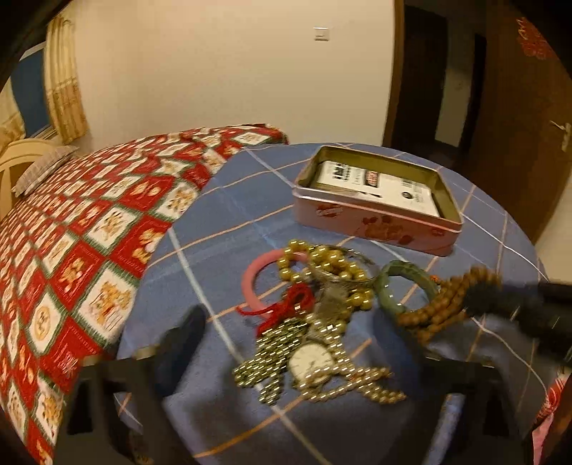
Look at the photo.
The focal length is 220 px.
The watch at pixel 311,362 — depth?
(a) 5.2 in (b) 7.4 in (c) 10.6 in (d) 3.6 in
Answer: (a) 5.2 in
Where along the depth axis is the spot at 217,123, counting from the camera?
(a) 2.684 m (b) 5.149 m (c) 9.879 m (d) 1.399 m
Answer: (d) 1.399 m
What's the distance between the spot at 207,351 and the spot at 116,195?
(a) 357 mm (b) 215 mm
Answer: (a) 357 mm
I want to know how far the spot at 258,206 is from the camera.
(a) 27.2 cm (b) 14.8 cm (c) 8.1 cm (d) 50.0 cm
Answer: (a) 27.2 cm
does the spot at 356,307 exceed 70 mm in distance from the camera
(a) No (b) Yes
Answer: (b) Yes
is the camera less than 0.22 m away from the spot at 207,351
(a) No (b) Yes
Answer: (b) Yes
